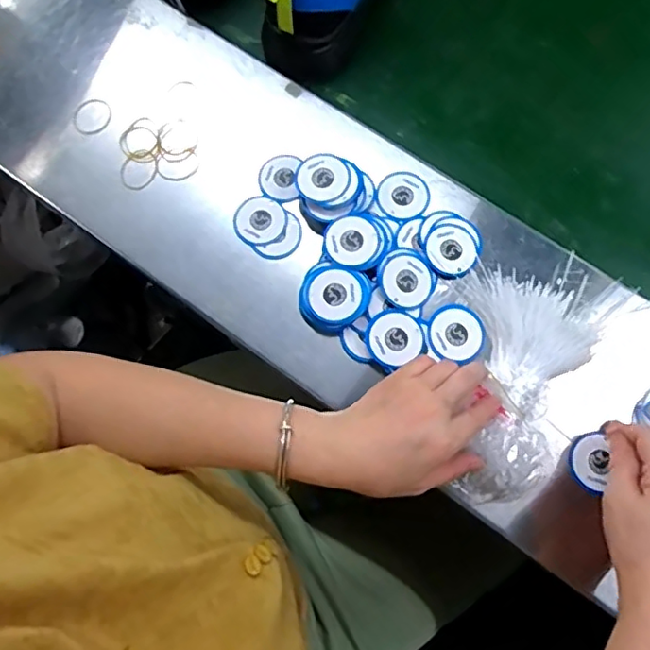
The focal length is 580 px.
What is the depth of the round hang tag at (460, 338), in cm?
49.6
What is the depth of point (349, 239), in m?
0.502
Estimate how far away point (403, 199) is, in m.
0.530
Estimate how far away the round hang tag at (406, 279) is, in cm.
50.1
